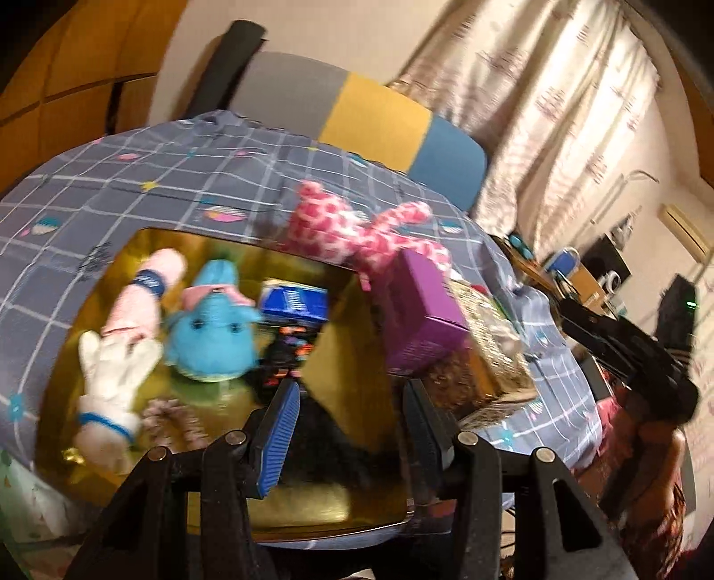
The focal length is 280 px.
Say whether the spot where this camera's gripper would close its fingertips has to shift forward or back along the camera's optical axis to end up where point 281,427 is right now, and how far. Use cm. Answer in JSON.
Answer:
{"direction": "back", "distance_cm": 4.1}

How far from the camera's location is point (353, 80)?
0.763 m

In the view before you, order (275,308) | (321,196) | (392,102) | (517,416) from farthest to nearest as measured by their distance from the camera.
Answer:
(392,102) > (517,416) > (321,196) > (275,308)

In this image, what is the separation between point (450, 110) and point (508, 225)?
2.134 ft

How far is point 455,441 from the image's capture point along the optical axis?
0.247ft

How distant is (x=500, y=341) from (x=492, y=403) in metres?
0.079

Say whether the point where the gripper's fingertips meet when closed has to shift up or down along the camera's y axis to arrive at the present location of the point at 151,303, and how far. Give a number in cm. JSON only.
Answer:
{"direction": "up", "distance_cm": 4.2}

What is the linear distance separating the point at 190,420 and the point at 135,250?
20.0cm

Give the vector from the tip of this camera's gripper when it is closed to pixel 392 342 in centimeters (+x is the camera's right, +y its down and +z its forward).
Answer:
(3.9, -0.7, 11.9)

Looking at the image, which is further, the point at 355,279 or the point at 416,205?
the point at 416,205

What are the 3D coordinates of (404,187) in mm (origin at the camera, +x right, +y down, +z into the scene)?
(192, -439, 888)

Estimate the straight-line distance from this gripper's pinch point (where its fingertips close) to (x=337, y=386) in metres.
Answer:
0.151

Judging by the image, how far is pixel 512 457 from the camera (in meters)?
0.067

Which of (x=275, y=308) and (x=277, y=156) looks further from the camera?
(x=277, y=156)

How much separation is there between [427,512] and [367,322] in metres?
0.215

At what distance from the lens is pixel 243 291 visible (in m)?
0.303

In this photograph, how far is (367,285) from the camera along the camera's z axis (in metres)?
0.326

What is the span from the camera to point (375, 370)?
0.843ft

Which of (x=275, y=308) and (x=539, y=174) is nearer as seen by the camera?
(x=275, y=308)

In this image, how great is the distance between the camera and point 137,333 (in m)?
0.179

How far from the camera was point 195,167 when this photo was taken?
1.485 feet

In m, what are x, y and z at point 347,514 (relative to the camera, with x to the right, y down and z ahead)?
(-0.002, 0.168, 0.184)

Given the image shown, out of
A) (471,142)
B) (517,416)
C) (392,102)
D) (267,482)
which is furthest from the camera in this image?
(471,142)

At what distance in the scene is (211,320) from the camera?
0.190m

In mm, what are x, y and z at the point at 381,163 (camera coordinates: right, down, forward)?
(120, -584, 962)

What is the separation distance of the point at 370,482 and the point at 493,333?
0.200 meters
